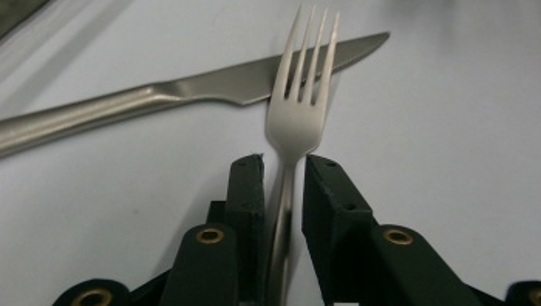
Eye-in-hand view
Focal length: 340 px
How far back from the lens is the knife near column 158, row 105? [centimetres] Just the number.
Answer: 13.3
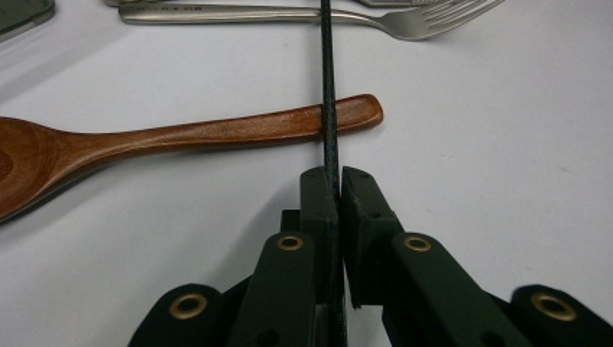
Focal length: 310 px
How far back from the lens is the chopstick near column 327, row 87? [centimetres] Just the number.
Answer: 13.5
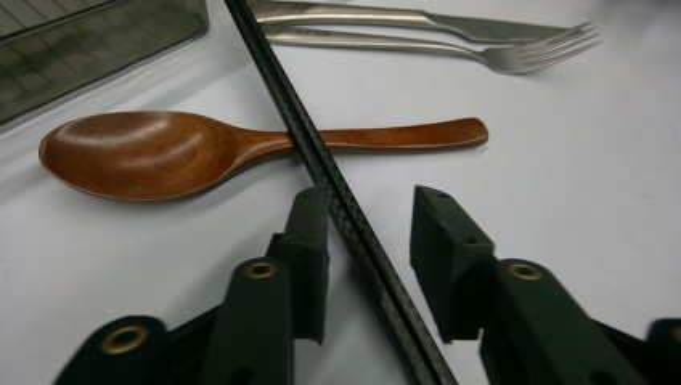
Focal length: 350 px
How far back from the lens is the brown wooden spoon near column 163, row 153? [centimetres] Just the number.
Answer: 13.1
